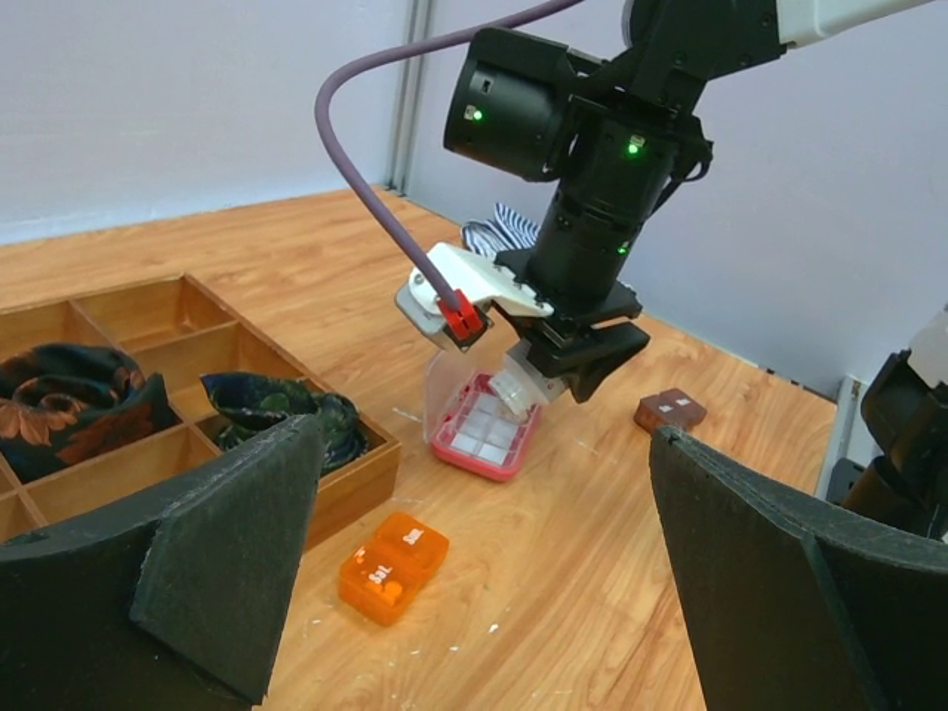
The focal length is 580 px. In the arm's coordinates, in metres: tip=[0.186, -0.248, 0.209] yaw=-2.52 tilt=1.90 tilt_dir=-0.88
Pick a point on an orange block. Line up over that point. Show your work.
Orange block: at (382, 576)
Where the gripper would land: below the picture
Offset right in the picture ≈ -0.020 m
Offset up in the picture ≈ 0.088 m
Picture right, in the arm's axes = (cos(yaw), sin(yaw)) = (cos(-2.52), sin(-2.52)) = (-0.813, -0.582)
Picture up, in the arm's axes = (-sin(yaw), cos(yaw)) = (0.582, -0.813)
Move = offset right × picture right + offset up × picture up = -0.020 × (-0.813, -0.582) + 0.088 × (0.582, -0.813) = (0.067, -0.060) m
Goal = tip + move = (0.186, -0.248) + (0.067, -0.060) = (0.253, -0.308) m
Distance to move = √(0.067² + (-0.060)²) = 0.090 m
Already lined up (within 0.02 m)? 0.090 ≥ 0.02, so no
